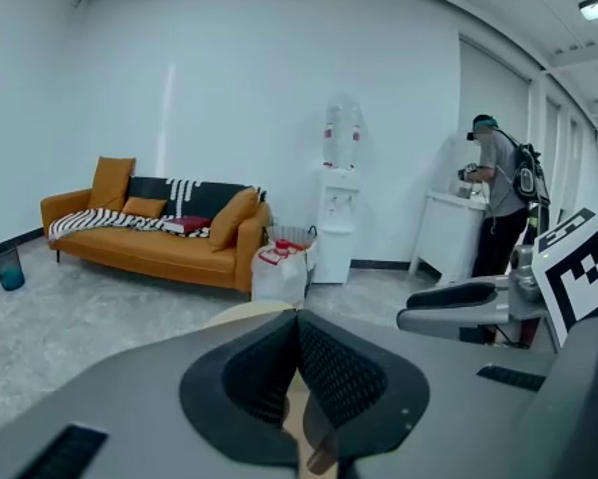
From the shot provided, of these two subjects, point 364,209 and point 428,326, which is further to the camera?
point 364,209

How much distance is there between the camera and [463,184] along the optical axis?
5.419 feet

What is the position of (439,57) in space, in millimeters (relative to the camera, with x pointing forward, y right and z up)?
(1235, 1326, 1637)

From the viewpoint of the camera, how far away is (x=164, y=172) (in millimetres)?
1497

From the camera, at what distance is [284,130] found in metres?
1.445

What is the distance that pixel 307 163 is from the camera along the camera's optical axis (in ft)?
5.072

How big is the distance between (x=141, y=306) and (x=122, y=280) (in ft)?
1.182

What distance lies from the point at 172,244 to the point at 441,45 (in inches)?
109.65

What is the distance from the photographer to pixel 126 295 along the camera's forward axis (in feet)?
3.516

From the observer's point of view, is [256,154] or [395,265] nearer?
[256,154]

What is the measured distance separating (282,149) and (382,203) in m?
0.971

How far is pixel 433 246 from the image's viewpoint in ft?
5.349

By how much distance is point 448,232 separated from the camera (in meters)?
1.450

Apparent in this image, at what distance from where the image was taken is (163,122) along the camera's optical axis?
4.410 feet

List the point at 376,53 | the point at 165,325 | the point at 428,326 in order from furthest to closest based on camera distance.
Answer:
the point at 376,53 > the point at 165,325 > the point at 428,326

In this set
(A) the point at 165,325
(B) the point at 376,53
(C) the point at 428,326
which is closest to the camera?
(C) the point at 428,326

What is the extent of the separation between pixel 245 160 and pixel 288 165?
350 mm

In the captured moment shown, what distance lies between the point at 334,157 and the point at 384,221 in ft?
2.557

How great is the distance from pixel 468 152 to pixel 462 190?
1.365ft

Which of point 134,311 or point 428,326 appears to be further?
point 134,311

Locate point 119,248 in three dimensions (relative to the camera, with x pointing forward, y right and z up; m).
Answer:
(1.003, -1.076, -0.082)

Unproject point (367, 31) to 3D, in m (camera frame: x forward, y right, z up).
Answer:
(1.158, 0.592, 1.714)

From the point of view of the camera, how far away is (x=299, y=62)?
4.111ft
